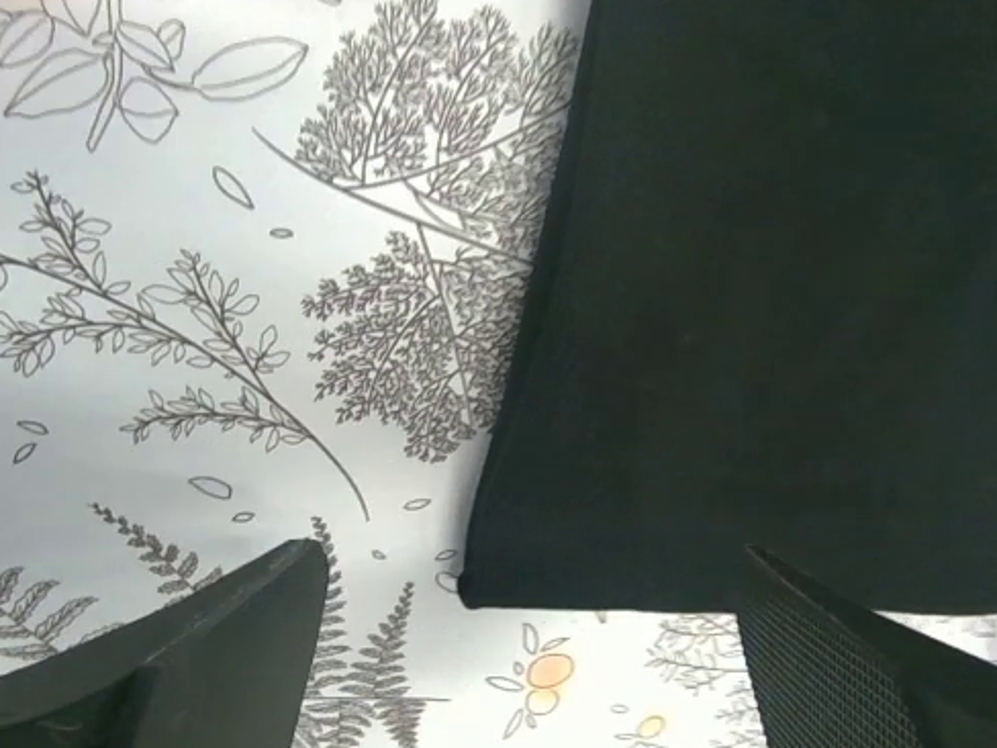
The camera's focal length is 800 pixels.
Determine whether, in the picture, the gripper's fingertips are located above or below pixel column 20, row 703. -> above
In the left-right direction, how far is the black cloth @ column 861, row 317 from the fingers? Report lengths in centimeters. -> 8.1 cm to the right
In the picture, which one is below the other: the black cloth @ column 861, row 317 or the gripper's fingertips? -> the gripper's fingertips
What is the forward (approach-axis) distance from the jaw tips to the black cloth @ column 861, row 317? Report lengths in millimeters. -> 69 mm
